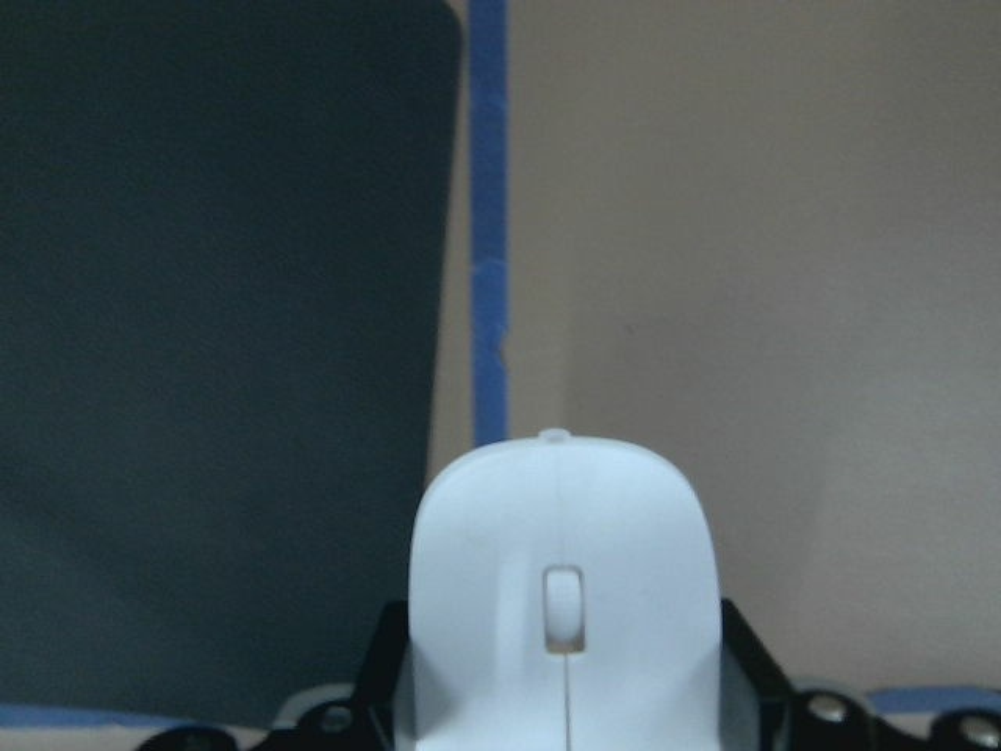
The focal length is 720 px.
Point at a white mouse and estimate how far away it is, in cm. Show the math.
Pixel: (565, 590)
Opposite edges: (410, 590), (717, 590)
Apparent size = 717 - 410 = 307 px
True size ≈ 5.8 cm
Distance from the camera = focal length · true size / apparent size = 720 · 5.8 / 307 = 13.6 cm
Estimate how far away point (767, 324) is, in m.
0.202
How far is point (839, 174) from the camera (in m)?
0.194
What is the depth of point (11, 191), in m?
0.181
